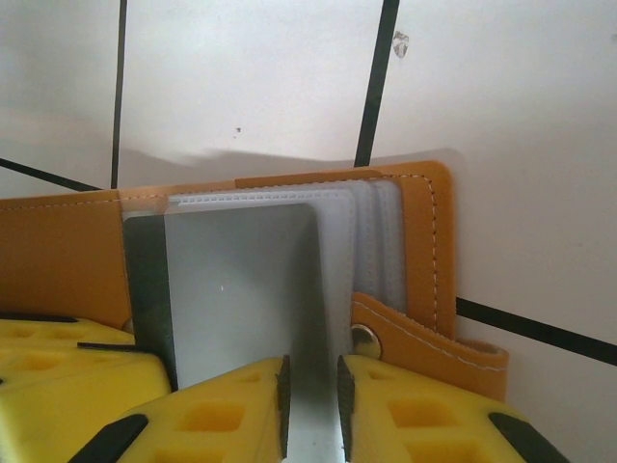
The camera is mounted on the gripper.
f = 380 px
what depth is the point at [523, 112] at ~76 millimeters
what depth is the point at [546, 181] at ~75 millimeters
what depth is the point at [72, 232] at ~130 millimeters
